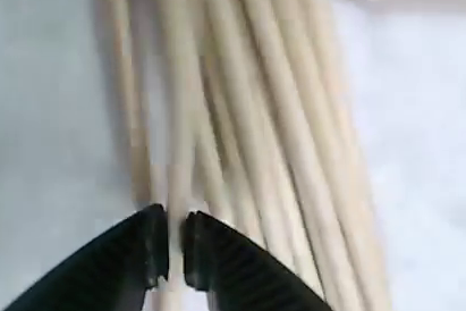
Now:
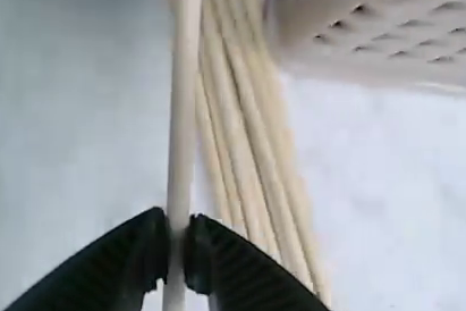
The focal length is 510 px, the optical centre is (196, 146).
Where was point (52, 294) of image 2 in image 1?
on the gripper
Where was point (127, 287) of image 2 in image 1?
on the gripper
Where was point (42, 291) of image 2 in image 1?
on the gripper
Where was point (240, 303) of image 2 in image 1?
on the gripper
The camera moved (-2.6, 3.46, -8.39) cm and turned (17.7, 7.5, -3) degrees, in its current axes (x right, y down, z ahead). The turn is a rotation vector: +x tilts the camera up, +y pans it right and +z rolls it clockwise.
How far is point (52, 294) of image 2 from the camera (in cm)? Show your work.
Same point in image 1: it moves with the camera, so can't triangulate
Estimated depth ≈ 10.0 cm
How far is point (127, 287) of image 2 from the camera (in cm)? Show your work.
Same point in image 1: it moves with the camera, so can't triangulate
Estimated depth ≈ 10.4 cm
